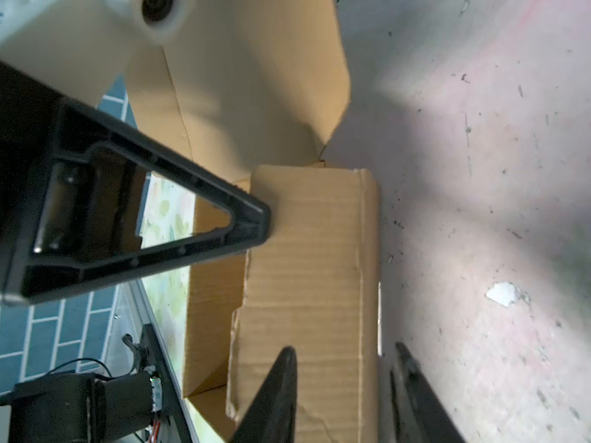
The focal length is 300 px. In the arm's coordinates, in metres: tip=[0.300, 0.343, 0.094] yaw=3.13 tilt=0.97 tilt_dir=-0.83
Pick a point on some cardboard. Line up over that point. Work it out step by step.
Cardboard: at (310, 274)
Spot straight below the gripper: (448, 318)
Error right in the image ~ -0.027 m
Error up in the image ~ 0.022 m
Image right, in the arm's axes = (cos(yaw), sin(yaw)) = (cos(3.13), sin(3.13)) = (-1.000, 0.012)
Image up, in the arm's axes = (-sin(yaw), cos(yaw)) = (-0.012, -1.000)
Move = error right * image right + error up * image up = -0.027 * (-1.000, 0.012) + 0.022 * (-0.012, -1.000) = (0.027, -0.022) m
Goal = tip + move = (0.300, 0.343) + (0.027, -0.022) = (0.327, 0.321) m
Distance to move = sqrt(0.027**2 + (-0.022)**2) = 0.035 m
Lined up already (within 0.02 m)? 0.035 >= 0.02, so no
